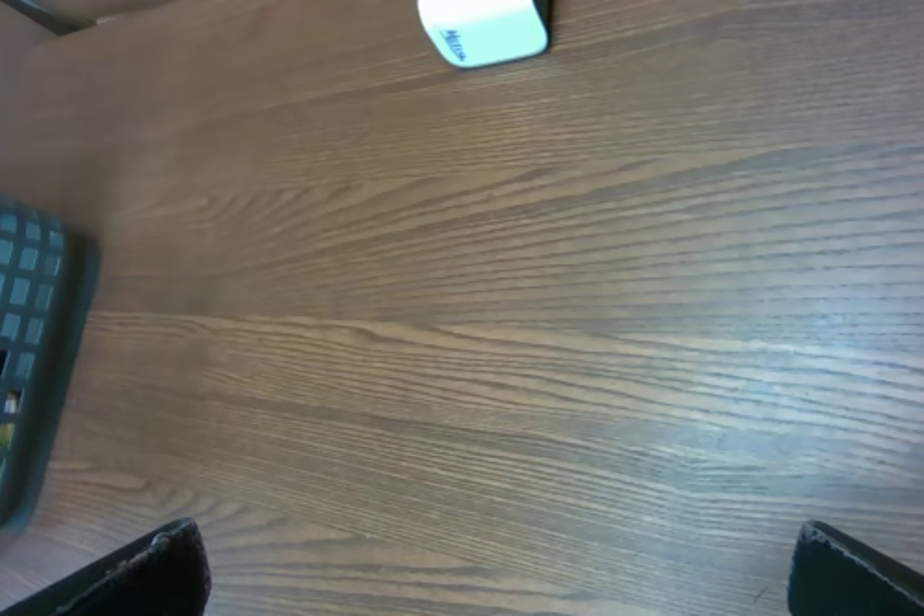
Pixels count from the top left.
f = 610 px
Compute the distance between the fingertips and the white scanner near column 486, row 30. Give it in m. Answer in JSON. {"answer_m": 0.43}
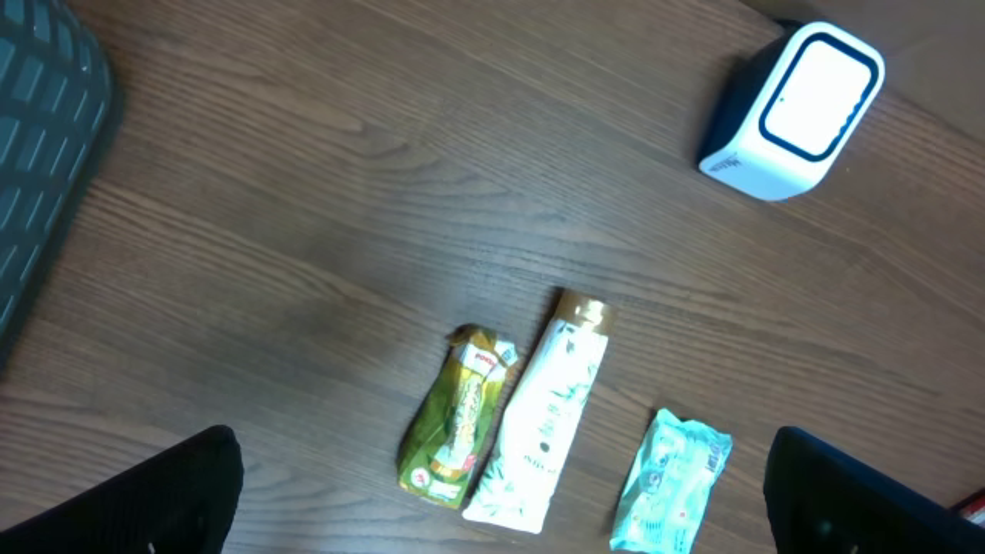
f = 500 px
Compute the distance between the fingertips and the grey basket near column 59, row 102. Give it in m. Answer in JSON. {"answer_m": 0.36}
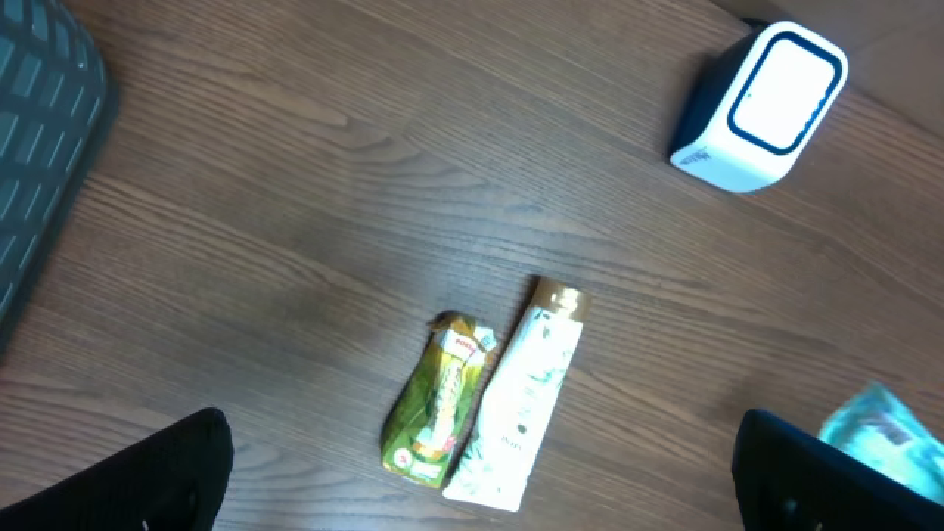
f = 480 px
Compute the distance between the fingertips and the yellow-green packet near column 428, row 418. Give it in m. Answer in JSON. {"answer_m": 0.30}
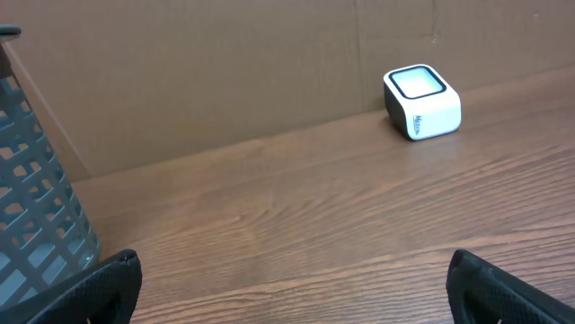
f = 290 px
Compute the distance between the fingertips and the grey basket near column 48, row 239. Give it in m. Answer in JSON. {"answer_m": 0.29}
